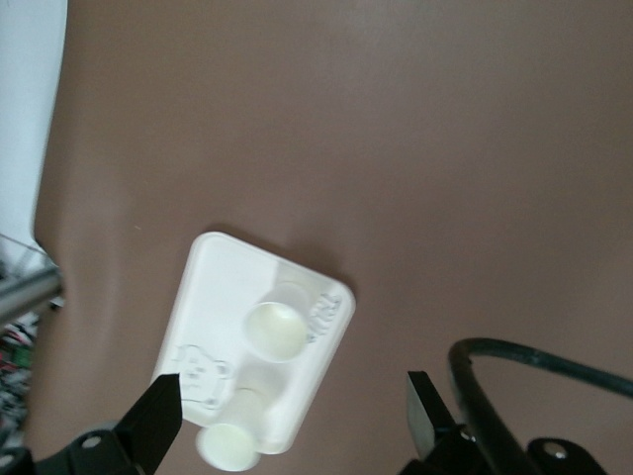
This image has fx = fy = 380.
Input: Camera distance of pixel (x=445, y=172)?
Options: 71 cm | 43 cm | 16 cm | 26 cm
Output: 43 cm
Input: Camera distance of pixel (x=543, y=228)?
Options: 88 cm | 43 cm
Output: 43 cm
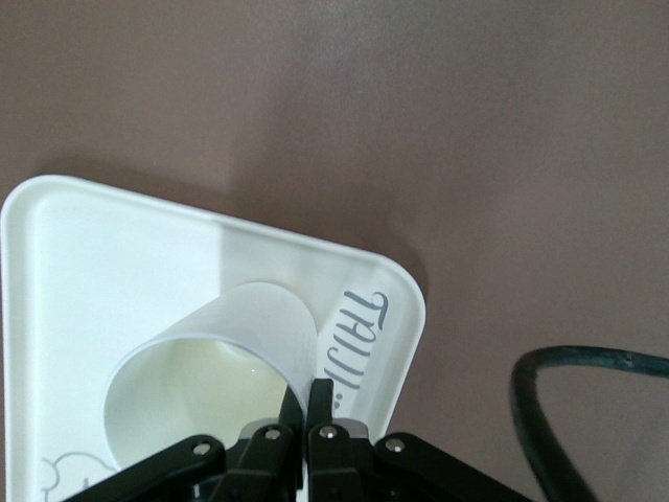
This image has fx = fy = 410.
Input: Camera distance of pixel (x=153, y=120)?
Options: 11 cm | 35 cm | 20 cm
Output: 20 cm
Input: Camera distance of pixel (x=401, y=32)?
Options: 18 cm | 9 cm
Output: 18 cm
